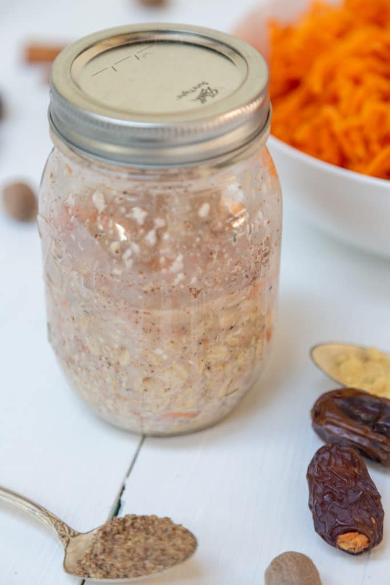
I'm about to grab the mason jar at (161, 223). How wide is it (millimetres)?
80
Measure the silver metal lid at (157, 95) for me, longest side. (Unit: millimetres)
70
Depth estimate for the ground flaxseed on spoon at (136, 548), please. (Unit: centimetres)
39.6
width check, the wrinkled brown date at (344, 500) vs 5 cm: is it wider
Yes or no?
no
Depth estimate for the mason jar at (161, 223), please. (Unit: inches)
15.4
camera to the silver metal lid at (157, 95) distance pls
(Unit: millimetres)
392
